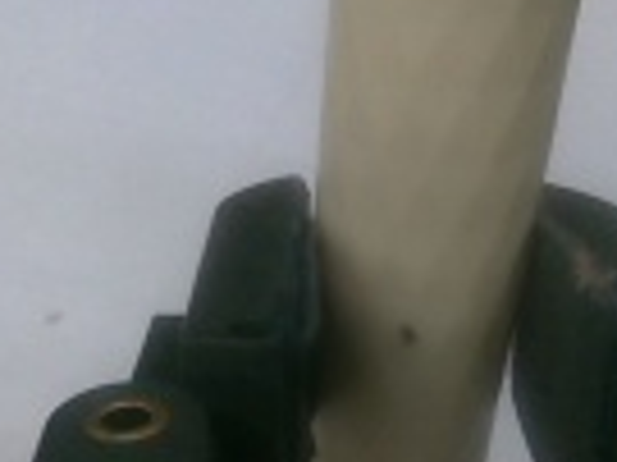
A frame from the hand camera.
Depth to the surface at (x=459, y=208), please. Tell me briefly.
Somewhere near 8.6 cm.
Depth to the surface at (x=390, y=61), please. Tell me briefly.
Somewhere near 8.1 cm.
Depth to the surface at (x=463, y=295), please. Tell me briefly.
Somewhere near 9.0 cm.
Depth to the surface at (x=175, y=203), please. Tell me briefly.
Somewhere near 31.2 cm.
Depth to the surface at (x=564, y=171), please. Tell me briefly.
Somewhere near 30.8 cm.
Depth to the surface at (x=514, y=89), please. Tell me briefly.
Somewhere near 8.2 cm.
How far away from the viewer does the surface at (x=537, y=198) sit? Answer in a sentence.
It's about 9.1 cm away.
